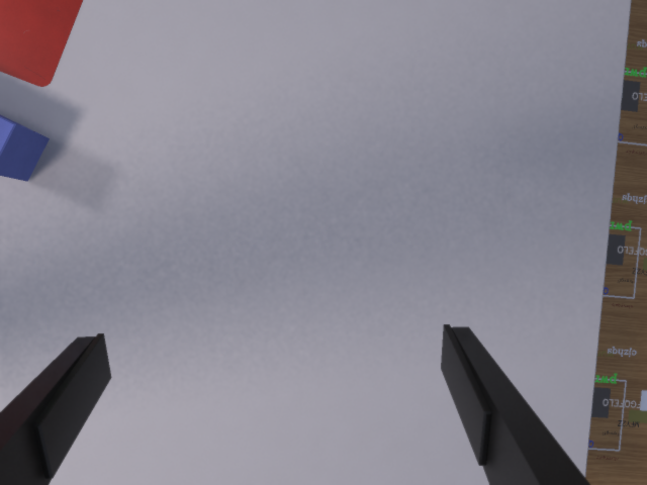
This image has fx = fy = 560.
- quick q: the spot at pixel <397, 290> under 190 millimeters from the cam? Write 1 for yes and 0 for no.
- 0
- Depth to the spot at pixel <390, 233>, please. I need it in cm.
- 46.7 centimeters.
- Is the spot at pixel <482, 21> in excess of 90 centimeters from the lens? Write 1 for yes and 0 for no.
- 0
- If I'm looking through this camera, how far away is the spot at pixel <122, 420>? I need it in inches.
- 17.7 inches.
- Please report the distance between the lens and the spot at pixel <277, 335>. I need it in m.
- 0.459 meters.
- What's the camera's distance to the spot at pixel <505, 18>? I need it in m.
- 0.474 meters.
